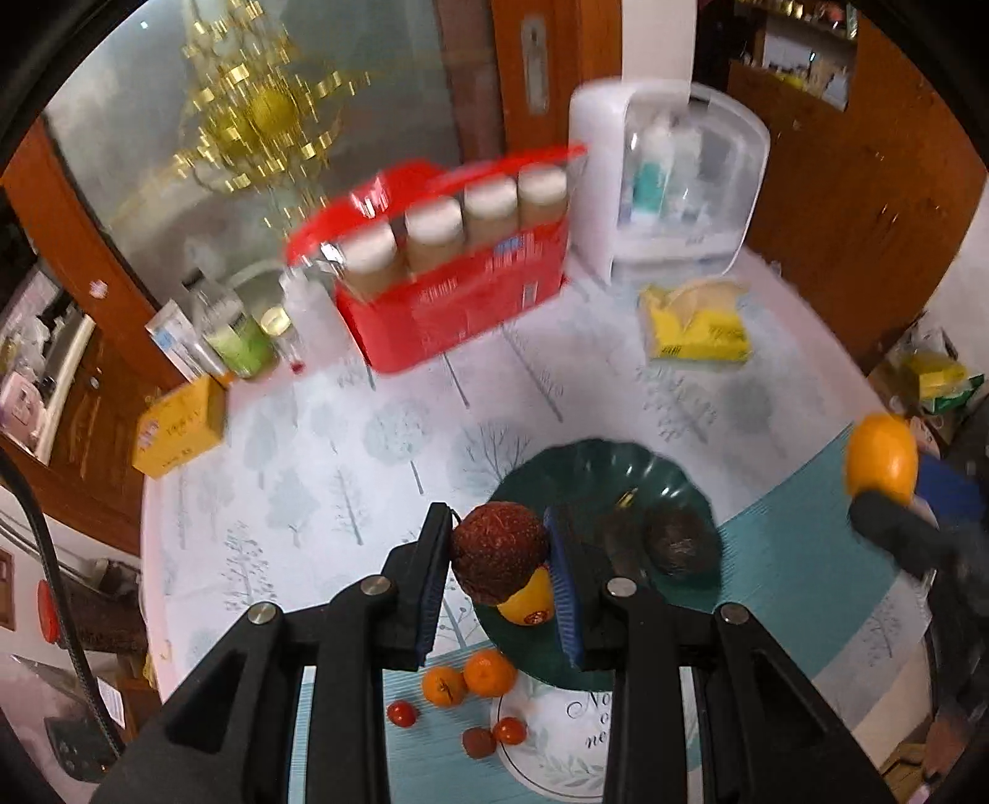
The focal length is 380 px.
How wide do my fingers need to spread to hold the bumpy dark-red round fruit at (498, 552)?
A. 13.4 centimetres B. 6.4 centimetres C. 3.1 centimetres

C.

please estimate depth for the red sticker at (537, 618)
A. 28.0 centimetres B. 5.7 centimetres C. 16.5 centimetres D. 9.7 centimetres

A.

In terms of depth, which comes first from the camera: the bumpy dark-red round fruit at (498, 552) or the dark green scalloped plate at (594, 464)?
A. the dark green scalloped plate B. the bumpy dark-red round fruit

B.

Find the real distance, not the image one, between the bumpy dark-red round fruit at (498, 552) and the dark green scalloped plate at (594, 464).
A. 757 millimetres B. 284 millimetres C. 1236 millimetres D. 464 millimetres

B.

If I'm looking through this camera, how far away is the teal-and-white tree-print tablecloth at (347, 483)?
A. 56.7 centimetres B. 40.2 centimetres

B.

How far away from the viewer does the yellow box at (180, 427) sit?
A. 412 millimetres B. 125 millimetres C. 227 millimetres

A.

